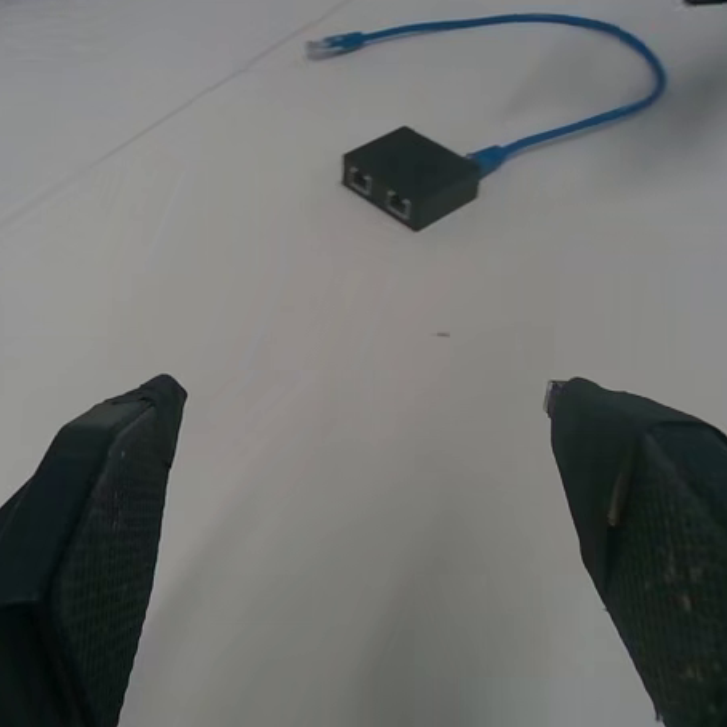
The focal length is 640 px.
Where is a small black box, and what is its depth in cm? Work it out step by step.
Location: (402, 172)
Edges: (355, 149), (462, 205)
Size in pixels = √((462 − 355)² + (205 − 149)²) = 121 px
True size ≈ 6.0 cm
Depth = focal length × true size / size in pixels = 640 × 6.0 / 121 = 31.7 cm
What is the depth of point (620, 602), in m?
0.078
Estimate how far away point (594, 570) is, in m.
0.086
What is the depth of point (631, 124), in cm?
34.7
